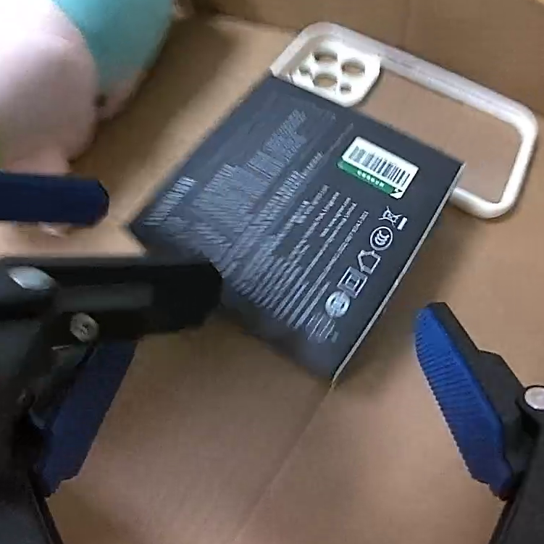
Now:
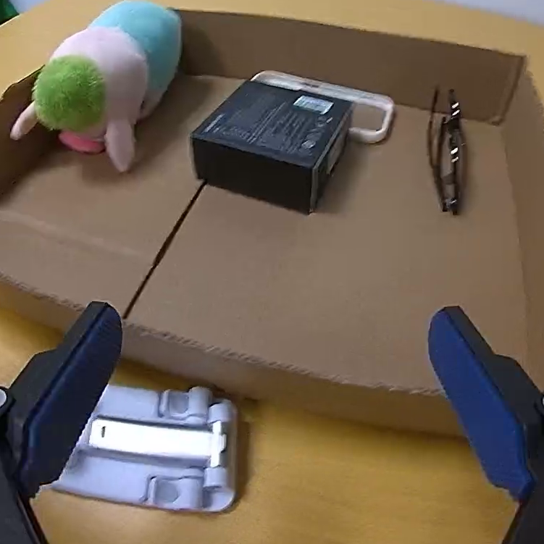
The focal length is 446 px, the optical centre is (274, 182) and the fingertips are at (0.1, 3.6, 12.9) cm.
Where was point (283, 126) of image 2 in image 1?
[301, 233]
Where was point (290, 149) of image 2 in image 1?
[297, 313]
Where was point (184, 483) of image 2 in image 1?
out of view
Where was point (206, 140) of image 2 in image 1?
[145, 247]
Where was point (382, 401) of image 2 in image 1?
out of view
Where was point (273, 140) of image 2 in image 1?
[268, 279]
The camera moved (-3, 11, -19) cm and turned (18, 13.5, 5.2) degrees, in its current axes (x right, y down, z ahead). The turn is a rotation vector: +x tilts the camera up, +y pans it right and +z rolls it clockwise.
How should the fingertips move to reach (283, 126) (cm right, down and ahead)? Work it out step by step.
Same point in image 1: (301, 233)
Lens distortion: small
With the camera's turn undone = (301, 233) rotated by (-18, -13.5, -5.2) degrees = (204, 390)
Parallax in y = 390 - 126 = 264 px
Pixels from centre = 390 - 182 = 208 px
Depth = (focal length * move down - pixels from centre * move ahead) / parallax = (446 * 11 - 208 * (-19)) / 264 = (4906 - (-3952)) / 264 = 8858 / 264 = 33.6 cm
Right of the camera = (x - centre x) * depth / focal length = (283 - 274) * 33.6 / 446 = 0.7 cm
Down from the camera = (y - centre y) * depth / focal length = (126 - 182) * 33.6 / 446 = -4.2 cm
Offset = (right, down, depth) - fingertips = (0.7, -4.2, 33.6) - (0.1, 3.6, 12.9) = (0.6, -7.8, 20.7) cm
Would the fingertips close on that exact spot? no
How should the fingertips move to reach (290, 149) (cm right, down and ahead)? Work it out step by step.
Same point in image 1: (297, 313)
Lens distortion: small
With the camera's turn undone = (297, 313) rotated by (-18, -13.5, -5.2) degrees = (206, 493)
Parallax in y = 493 - 149 = 344 px
Pixels from centre = 493 - 182 = 311 px
Depth = (focal length * move down - pixels from centre * move ahead) / parallax = (446 * 11 - 311 * (-19)) / 344 = (4906 - (-5909)) / 344 = 10815 / 344 = 31.4 cm
Right of the camera = (x - centre x) * depth / focal length = (290 - 274) * 31.4 / 446 = 1.1 cm
Down from the camera = (y - centre y) * depth / focal length = (149 - 182) * 31.4 / 446 = -2.3 cm
Offset = (right, down, depth) - fingertips = (1.1, -2.3, 31.4) - (0.1, 3.6, 12.9) = (1.0, -5.9, 18.5) cm
Would the fingertips close on that exact spot? no
